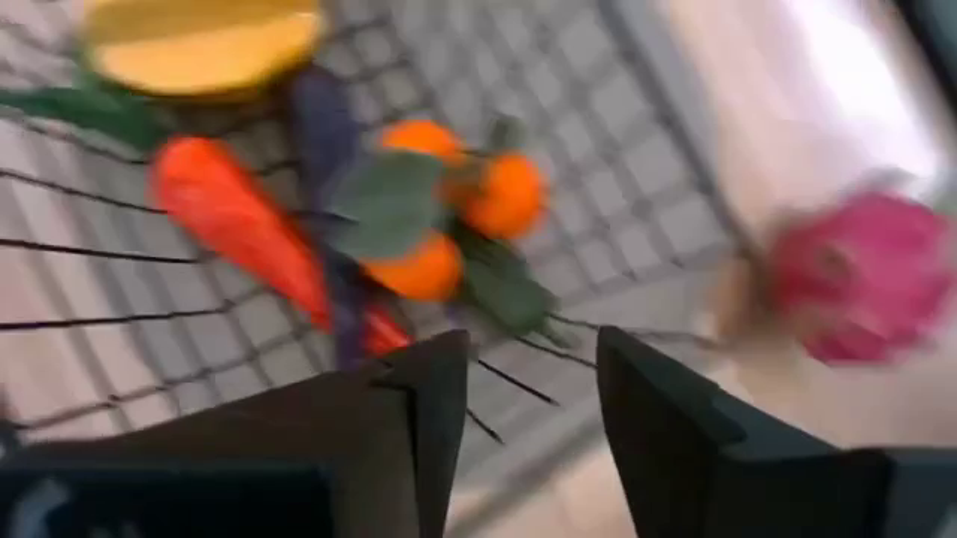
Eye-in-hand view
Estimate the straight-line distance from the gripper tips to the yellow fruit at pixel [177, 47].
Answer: Looks like 18.8 cm.
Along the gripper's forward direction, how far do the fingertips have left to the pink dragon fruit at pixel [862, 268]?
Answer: The pink dragon fruit at pixel [862, 268] is 15.7 cm ahead.
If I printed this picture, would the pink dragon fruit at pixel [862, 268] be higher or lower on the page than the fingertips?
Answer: In the picture, the pink dragon fruit at pixel [862, 268] appears higher than the fingertips.
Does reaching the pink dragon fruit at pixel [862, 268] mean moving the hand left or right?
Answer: The pink dragon fruit at pixel [862, 268]? right.
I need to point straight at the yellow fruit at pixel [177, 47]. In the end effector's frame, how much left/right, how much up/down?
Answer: The in-plane displacement from the gripper axis to the yellow fruit at pixel [177, 47] amounts to 13.1 cm to the left and 7.2 cm up.
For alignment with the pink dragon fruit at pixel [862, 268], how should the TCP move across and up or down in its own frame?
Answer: Aligning the claw with the pink dragon fruit at pixel [862, 268] in the gripper's frame takes 20.4 cm to the right and 3.8 cm down.
